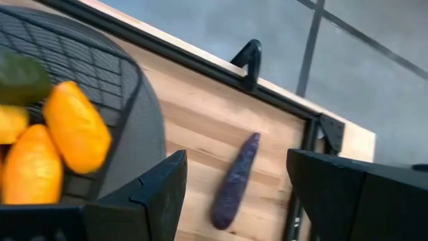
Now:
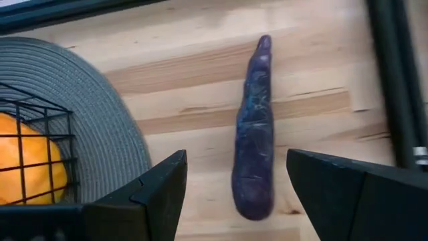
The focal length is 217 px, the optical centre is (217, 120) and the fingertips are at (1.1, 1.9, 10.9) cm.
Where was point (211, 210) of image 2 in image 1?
[188, 217]
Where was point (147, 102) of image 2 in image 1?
[179, 132]
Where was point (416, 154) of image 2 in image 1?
[295, 221]
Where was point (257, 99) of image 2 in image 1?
[245, 165]
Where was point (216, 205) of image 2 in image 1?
[192, 214]
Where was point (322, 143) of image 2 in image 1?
[259, 200]
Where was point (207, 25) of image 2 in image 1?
[233, 109]
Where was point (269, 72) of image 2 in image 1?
[255, 154]
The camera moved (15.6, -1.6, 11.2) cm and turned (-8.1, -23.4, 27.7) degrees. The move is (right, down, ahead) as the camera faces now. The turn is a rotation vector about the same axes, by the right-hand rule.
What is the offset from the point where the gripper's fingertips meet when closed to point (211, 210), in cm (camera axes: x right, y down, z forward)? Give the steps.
Same point in image 1: (188, 217)
Lens distortion: small
Corrected for the turn = (188, 217) rotated by (8.1, 23.4, -27.7) degrees = (317, 169)
Parallax in x = 317 - 211 = 106 px
Pixels from centre = 317 - 217 = 100 px
Depth = (focal length * move right - pixels from centre * move ahead) / parallax = (217 * 15.6 - 100 * 11.2) / 106 = (3385.2 - 1120) / 106 = 2265.2 / 106 = 21.4 cm
Right of the camera = (x - centre x) * depth / focal length = (211 - 217) * 21.4 / 217 = -0.6 cm
Down from the camera = (y - centre y) * depth / focal length = (210 - 120) * 21.4 / 217 = 8.9 cm
Offset = (right, down, depth) - fingertips = (-0.6, 8.9, 21.4) - (1.1, 1.9, 10.9) = (-1.7, 7.0, 10.5) cm
Between the fingers? no
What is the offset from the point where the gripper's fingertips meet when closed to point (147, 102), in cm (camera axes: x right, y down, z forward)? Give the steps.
Same point in image 1: (179, 132)
Lens distortion: small
Corrected for the turn = (179, 132) rotated by (8.1, 23.4, -27.7) degrees = (268, 97)
Parallax in x = 268 - 147 = 121 px
Pixels from centre = 268 - 217 = 51 px
Depth = (focal length * move right - pixels from centre * move ahead) / parallax = (217 * 15.6 - 51 * 11.2) / 121 = (3385.2 - 571.2) / 121 = 2814 / 121 = 23.3 cm
Right of the camera = (x - centre x) * depth / focal length = (147 - 217) * 23.3 / 217 = -7.5 cm
Down from the camera = (y - centre y) * depth / focal length = (102 - 120) * 23.3 / 217 = -1.9 cm
Offset = (right, down, depth) - fingertips = (-7.5, -1.9, 23.3) - (1.1, 1.9, 10.9) = (-8.6, -3.8, 12.4) cm
Between the fingers? no
